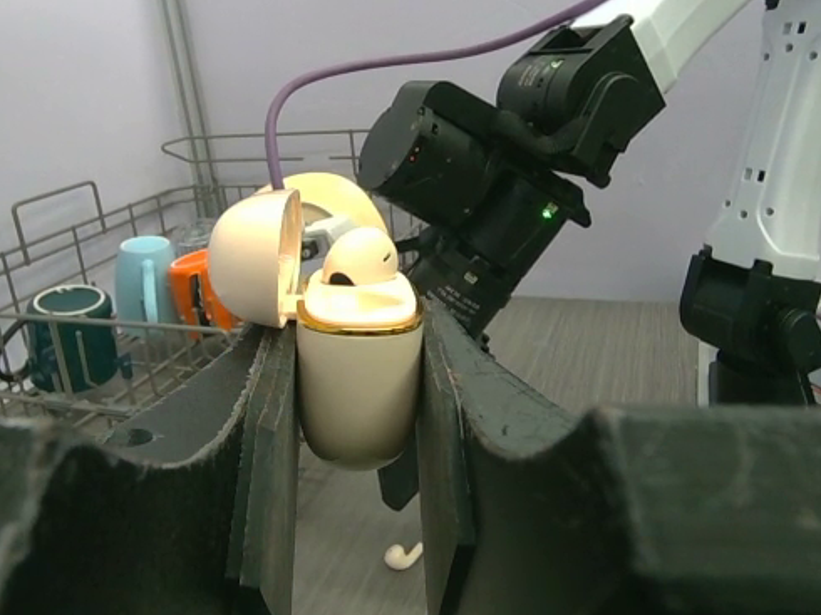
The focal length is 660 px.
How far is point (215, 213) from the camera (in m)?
1.054
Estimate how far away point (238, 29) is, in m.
0.964
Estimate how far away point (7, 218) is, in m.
0.767
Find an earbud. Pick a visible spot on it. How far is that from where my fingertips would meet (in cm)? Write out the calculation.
Where the fingertips would meet: pixel (358, 312), depth ~ 14.9 cm
Earbud: pixel (362, 257), depth ~ 12.6 cm
Ahead = object depth - fingertip depth = 12.6 - 14.9 = -2.3 cm
Right of the fingertips ~ 0.1 cm
Down from the fingertips ~ -1.3 cm
Distance = sqrt(ahead**2 + right**2 + down**2) = sqrt((-2.3)**2 + 0.1**2 + (-1.3)**2) = 2.6 cm
